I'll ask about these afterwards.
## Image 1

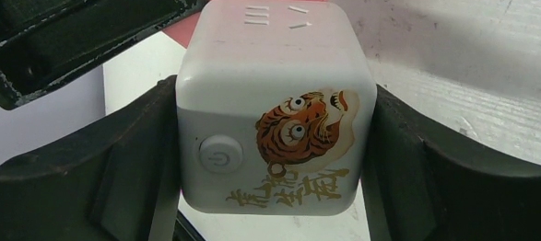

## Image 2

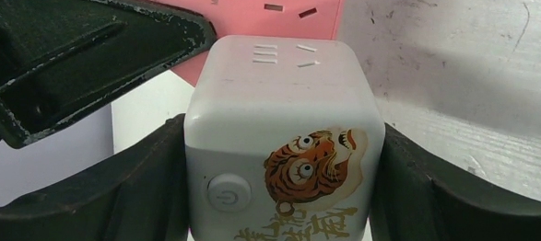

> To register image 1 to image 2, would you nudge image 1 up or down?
Down.
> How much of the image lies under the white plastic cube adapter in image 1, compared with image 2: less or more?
More.
